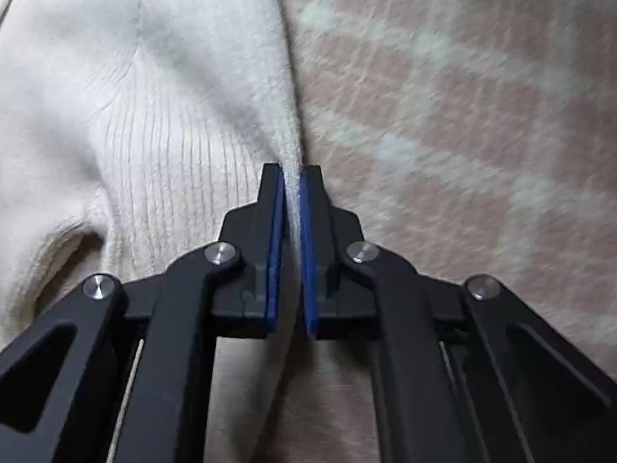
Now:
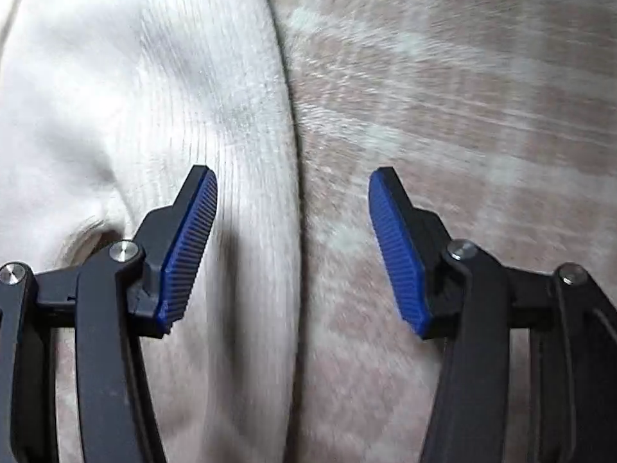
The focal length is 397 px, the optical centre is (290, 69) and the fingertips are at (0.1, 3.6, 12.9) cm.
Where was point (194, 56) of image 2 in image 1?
[194, 47]
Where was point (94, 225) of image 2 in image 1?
[74, 226]
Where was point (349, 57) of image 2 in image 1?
[365, 58]
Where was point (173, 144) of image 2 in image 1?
[169, 141]
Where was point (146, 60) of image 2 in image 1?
[143, 49]
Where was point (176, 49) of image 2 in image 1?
[175, 38]
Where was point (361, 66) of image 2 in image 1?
[378, 68]
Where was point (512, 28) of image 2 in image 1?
[542, 35]
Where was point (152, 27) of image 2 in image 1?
[150, 15]
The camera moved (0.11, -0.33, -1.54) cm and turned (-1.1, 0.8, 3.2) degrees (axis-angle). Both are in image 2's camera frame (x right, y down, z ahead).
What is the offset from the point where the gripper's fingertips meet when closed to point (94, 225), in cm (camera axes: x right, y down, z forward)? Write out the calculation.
Match in image 1: (74, 226)
Lens distortion: too large to triangulate
Estimated depth ≈ 15.3 cm
Right of the camera ≈ -8.9 cm
Down from the camera ≈ 7.0 cm
From the fingertips = (right, down, depth) - fingertips = (-8.9, 7.0, 15.3) - (0.1, 3.6, 12.9) = (-9.0, 3.4, 2.4) cm
Between the fingers? no
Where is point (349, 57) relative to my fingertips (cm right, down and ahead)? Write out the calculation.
Match in image 1: (365, 58)
Lens distortion: small
Corrected for the turn = (365, 58) rotated by (1.1, -0.8, -3.2) degrees = (358, 46)
Parallax in y = 46 - 57 = -11 px
Pixels from centre = 46 - 69 = -23 px
Depth = (focal length × move down - pixels from centre × move ahead) / parallax = (397 × (-0.33) - (-23) × (-1.54)) / (-11) = (-131.01 - 35.42) / (-11) = -166.43 / (-11) = 15.1 cm
Right of the camera = (x - centre x) × depth / focal length = (349 - 290) × 15.1 / 397 = 2.2 cm
Down from the camera = (y - centre y) × depth / focal length = (57 - 69) × 15.1 / 397 = -0.5 cm
From the fingertips = (right, down, depth) - fingertips = (2.2, -0.5, 15.1) - (0.1, 3.6, 12.9) = (2.1, -4.1, 2.2) cm
Between the fingers? no
